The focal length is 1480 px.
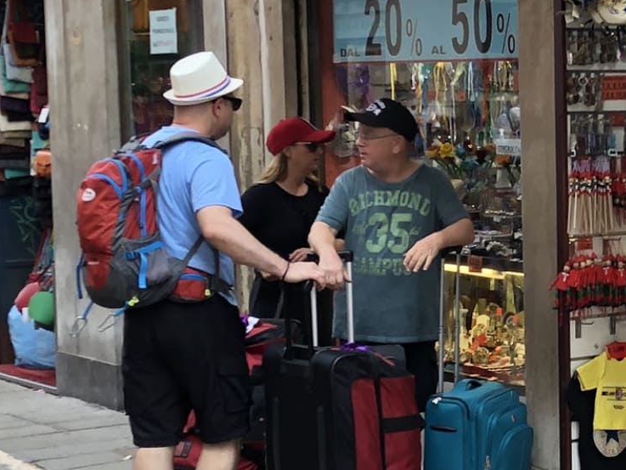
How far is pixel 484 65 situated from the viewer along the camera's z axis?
738 cm

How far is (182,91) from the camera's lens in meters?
6.08

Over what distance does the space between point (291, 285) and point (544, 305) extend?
125 centimetres

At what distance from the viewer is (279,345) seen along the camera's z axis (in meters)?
6.02

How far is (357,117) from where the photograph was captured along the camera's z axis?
21.1 feet

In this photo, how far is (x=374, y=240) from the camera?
21.7 feet

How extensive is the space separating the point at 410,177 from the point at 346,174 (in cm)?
31

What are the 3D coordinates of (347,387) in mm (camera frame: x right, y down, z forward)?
(130, 569, 5551)

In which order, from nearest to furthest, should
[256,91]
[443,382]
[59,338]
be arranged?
[443,382] < [256,91] < [59,338]

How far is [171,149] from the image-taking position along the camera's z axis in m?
5.98

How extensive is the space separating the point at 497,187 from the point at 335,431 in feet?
7.45

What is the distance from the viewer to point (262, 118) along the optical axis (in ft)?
28.1

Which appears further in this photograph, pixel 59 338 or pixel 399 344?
pixel 59 338

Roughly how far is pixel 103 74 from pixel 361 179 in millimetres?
3832

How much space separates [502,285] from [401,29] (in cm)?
149

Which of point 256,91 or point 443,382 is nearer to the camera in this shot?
point 443,382

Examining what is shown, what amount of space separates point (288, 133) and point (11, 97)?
4.97m

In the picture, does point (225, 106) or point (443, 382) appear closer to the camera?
point (225, 106)

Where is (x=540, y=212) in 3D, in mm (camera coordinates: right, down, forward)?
(1028, -100, 6652)

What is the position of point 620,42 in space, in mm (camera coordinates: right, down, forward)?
(1433, -900, 6846)

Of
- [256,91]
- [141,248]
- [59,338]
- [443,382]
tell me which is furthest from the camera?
[59,338]

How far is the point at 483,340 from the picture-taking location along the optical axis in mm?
7567

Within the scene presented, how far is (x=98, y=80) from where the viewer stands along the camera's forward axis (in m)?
10.1
